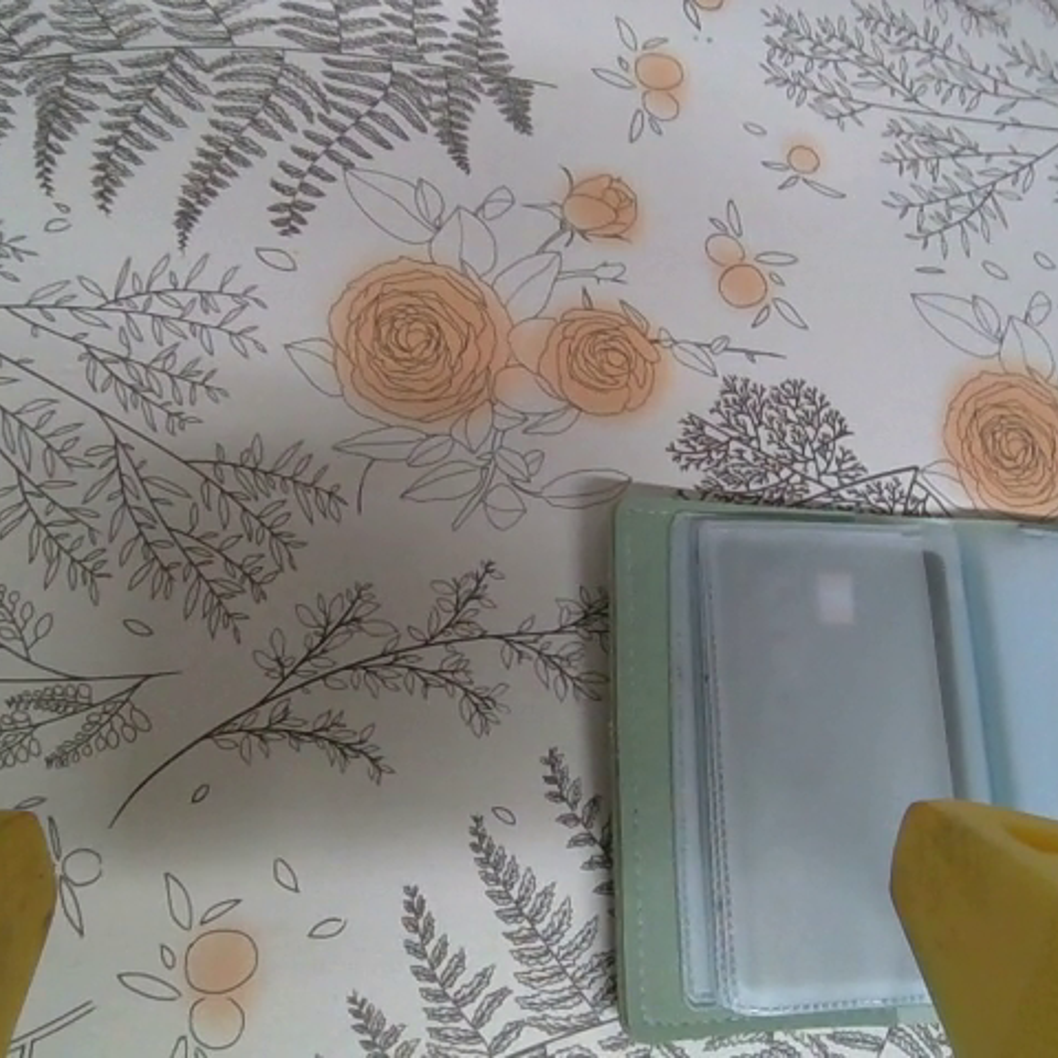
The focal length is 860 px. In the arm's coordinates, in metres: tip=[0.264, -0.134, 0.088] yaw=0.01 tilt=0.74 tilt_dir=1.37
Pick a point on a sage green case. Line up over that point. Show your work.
Sage green case: at (827, 671)
Spot straight below the gripper: (400, 811)
Error right in the picture: about 0.086 m
Error up in the picture: about 0.026 m
Picture right, in the arm's axes = (cos(yaw), sin(yaw)) = (cos(0.01), sin(0.01)) = (1.000, 0.010)
Picture up, in the arm's axes = (-sin(yaw), cos(yaw)) = (-0.010, 1.000)
Move = error right * picture right + error up * picture up = 0.086 * (1.000, 0.010) + 0.026 * (-0.010, 1.000) = (0.086, 0.027) m
New position = tip + move = (0.264, -0.134) + (0.086, 0.027) = (0.350, -0.107) m
Distance to move = sqrt(0.086^2 + 0.027^2) = 0.090 m
Already lined up (within 0.02 m)? 0.090 >= 0.02, so no
